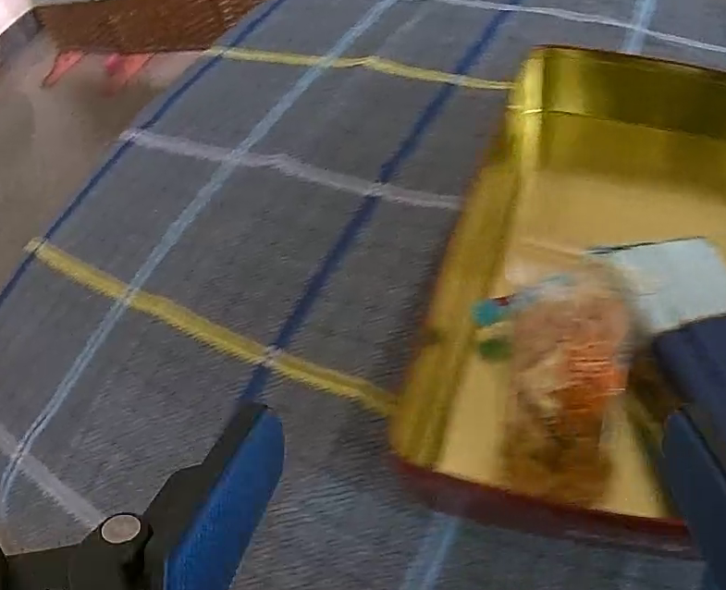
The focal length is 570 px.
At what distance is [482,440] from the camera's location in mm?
217

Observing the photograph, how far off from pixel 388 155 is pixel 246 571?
230 mm

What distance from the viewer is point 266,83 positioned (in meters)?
0.39

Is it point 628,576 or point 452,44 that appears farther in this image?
point 452,44

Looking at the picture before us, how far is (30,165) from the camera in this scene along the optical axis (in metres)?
1.64

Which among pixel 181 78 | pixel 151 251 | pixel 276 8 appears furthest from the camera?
pixel 276 8

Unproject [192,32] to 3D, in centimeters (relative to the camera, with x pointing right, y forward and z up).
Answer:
(-54.4, 154.1, 76.7)

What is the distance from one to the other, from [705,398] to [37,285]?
364 mm

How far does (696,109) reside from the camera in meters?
0.27

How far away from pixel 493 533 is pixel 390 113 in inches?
9.97

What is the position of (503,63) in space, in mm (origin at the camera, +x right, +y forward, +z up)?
(92, 355, 157)

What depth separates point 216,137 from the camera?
368 millimetres

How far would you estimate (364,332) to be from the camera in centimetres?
25.7

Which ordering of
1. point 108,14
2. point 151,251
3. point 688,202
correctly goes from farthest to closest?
point 108,14 → point 151,251 → point 688,202

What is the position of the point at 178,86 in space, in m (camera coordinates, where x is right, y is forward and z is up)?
(-0.155, 0.423, 0.163)

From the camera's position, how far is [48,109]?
182.7cm

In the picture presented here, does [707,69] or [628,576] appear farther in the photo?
[707,69]

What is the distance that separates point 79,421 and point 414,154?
23.4 centimetres

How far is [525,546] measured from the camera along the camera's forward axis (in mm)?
190

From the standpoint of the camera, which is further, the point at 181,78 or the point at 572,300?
the point at 181,78

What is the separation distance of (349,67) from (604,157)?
0.19 meters

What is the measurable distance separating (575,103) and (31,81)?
8.072 ft

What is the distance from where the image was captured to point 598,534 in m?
0.18
